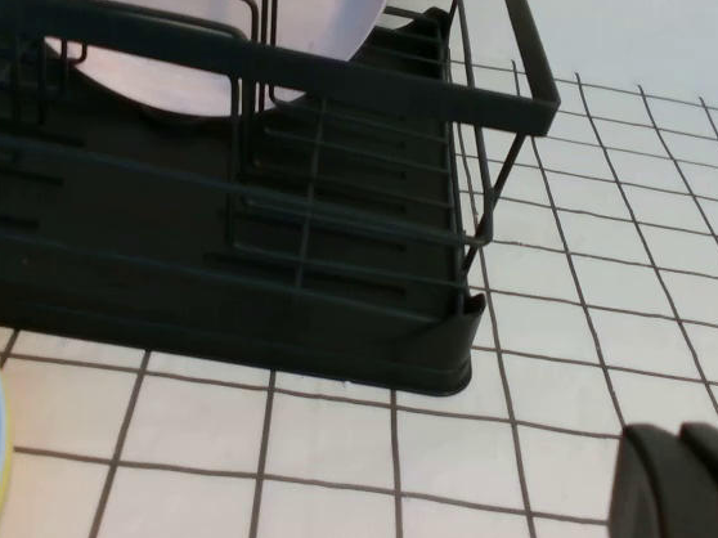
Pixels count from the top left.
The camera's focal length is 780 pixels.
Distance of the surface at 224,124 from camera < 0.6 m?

yes

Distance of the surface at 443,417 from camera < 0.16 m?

no

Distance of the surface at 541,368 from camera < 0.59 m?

yes

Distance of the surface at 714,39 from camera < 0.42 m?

no

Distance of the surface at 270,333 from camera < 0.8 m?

yes

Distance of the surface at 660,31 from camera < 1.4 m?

yes

